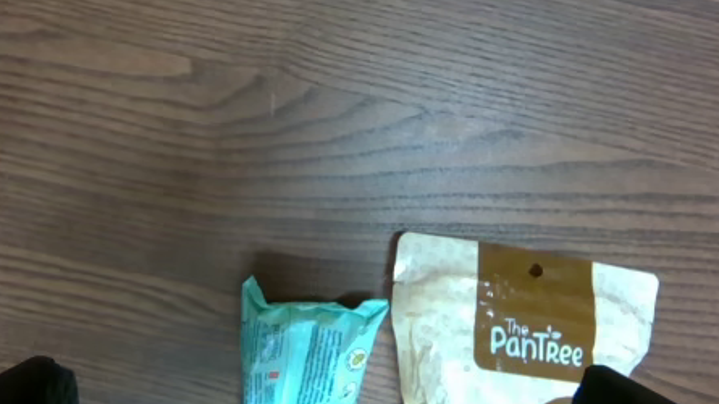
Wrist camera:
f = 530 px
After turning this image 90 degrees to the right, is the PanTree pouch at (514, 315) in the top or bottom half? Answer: Bottom.
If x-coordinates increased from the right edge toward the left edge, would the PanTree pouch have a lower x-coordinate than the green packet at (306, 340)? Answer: Yes.
